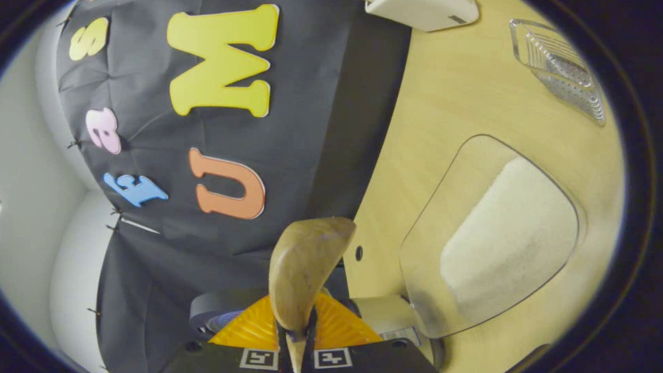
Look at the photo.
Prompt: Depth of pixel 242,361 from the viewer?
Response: 0.05m.

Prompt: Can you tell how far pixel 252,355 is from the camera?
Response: Estimated at 0.06m.

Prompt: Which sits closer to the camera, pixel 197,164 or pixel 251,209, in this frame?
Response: That's pixel 197,164.

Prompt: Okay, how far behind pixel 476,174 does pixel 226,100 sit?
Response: Just about 0.21m.

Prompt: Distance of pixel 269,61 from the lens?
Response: 0.47m, roughly.

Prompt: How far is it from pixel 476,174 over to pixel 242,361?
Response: roughly 0.40m

